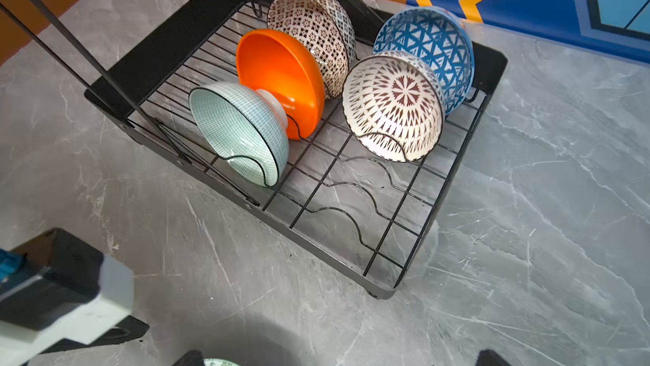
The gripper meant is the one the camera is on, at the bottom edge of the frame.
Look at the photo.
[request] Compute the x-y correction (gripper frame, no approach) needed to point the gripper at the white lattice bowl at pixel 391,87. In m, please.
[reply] right 0.058, up 0.070
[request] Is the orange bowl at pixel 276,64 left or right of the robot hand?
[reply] left
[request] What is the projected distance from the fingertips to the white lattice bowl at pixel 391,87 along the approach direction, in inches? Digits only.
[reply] 10.7
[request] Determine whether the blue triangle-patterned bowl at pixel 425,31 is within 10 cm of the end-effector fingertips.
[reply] No.
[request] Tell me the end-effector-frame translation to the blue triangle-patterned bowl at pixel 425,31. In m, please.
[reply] right 0.089, up 0.121, forward 0.265
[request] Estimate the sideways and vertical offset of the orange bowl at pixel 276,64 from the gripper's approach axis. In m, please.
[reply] left 0.076, up 0.092
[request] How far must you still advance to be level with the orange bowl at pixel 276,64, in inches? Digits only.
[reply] 11.5
